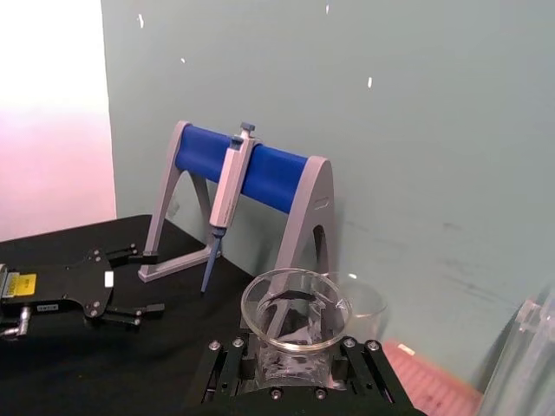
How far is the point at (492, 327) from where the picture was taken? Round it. 14 inches or so.
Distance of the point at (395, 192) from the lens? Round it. Roughly 16 inches from the viewpoint.
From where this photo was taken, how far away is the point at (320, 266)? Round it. 18 inches or so.
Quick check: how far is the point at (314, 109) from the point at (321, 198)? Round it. Best guess: 6 inches.
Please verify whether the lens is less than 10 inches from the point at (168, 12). No
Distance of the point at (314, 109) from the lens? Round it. The point at (314, 109) sits about 19 inches away.
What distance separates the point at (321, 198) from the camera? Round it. About 15 inches from the camera.
